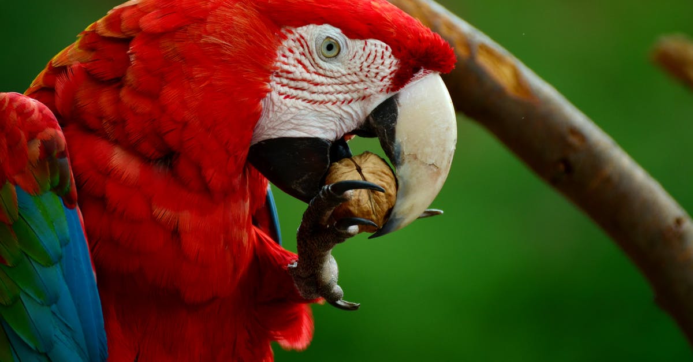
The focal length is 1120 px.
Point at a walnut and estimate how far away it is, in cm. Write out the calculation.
Pixel: (365, 197)
Edges: (354, 156), (378, 228)
Size in the image = √((378 - 354)² + (228 - 156)²) = 76 px
Real size ≈ 3.4 cm
Distance from the camera = focal length · real size / size in the image = 1120 · 3.4 / 76 = 50.1 cm
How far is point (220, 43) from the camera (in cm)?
49.6
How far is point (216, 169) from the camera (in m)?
0.500
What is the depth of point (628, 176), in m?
0.668
